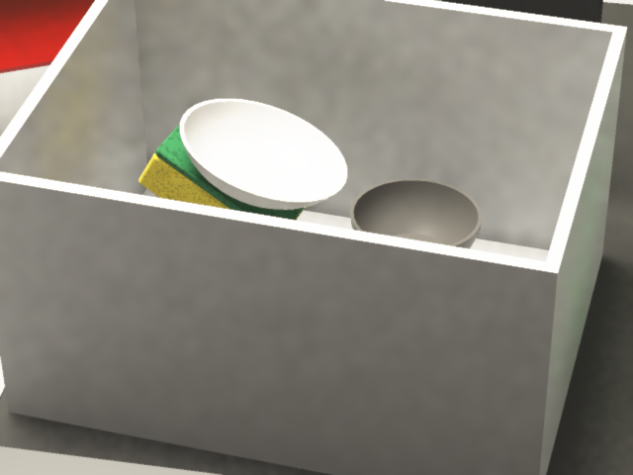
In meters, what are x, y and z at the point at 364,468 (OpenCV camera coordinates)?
(0.034, 0.165, 1.382)

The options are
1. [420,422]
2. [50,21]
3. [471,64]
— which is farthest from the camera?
[50,21]

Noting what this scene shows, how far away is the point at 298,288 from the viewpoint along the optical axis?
129.4 centimetres

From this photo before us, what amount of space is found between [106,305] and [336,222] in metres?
0.321

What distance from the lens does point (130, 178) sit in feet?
5.288

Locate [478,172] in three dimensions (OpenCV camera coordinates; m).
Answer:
(0.130, -0.052, 1.561)

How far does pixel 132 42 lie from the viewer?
156.0 cm

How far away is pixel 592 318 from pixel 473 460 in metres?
0.229

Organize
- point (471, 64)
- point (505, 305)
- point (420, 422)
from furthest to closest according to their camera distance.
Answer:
point (471, 64) → point (420, 422) → point (505, 305)

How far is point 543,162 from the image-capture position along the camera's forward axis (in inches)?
60.53

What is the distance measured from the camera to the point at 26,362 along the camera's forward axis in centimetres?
141.1

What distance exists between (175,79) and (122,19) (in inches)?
3.24

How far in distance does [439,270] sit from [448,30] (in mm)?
297

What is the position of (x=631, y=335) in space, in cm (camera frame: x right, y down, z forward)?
(24.6, 7.7, 151.0)

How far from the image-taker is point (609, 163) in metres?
1.505

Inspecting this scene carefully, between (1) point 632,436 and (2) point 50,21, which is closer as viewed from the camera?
(1) point 632,436

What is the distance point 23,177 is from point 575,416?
44.7 centimetres

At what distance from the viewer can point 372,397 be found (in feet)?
4.386

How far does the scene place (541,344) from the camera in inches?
49.86

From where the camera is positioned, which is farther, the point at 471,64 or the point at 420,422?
the point at 471,64

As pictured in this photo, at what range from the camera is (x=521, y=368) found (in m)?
1.284

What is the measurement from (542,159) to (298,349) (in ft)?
1.033
